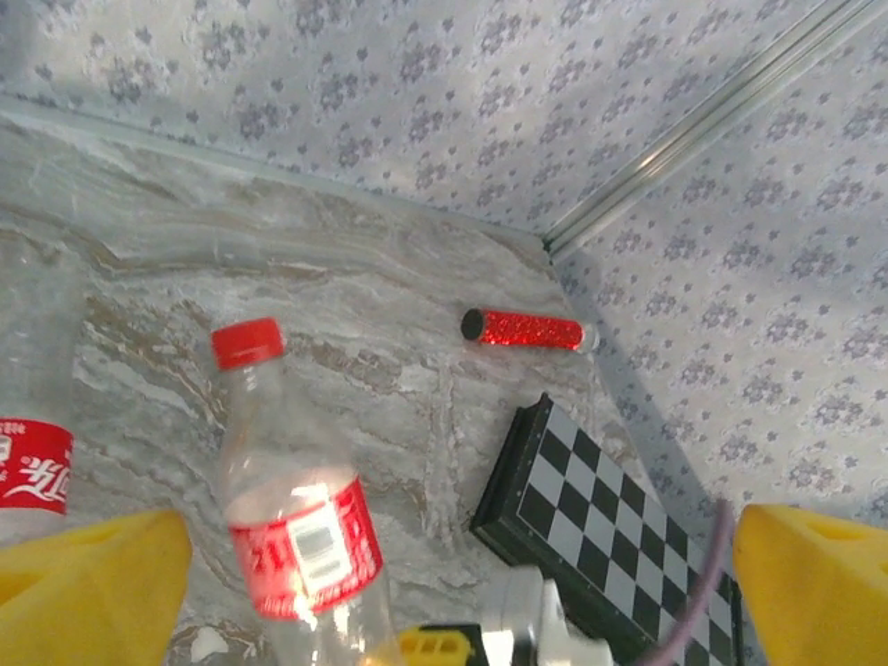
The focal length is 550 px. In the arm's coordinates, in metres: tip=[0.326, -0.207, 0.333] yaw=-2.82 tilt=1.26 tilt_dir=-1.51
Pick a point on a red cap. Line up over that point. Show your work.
Red cap: pixel (250, 340)
Where the gripper would land: below the picture
Gap right in the picture ≈ -0.016 m
Gap up in the picture ≈ 0.119 m
Picture right, in the arm's axes = (cos(yaw), sin(yaw)) = (cos(-2.82), sin(-2.82)) = (-0.949, -0.316)
Picture up, in the arm's axes = (-sin(yaw), cos(yaw)) = (0.316, -0.949)
Move = gap right × picture right + gap up × picture up = -0.016 × (-0.949, -0.316) + 0.119 × (0.316, -0.949) = (0.053, -0.108) m
New position = tip + move = (0.326, -0.207) + (0.053, -0.108) = (0.379, -0.315) m
Distance to move = √(0.053² + (-0.108)²) = 0.120 m
Lined up to begin with (within 0.02 m)? 0.120 ≥ 0.02, so no
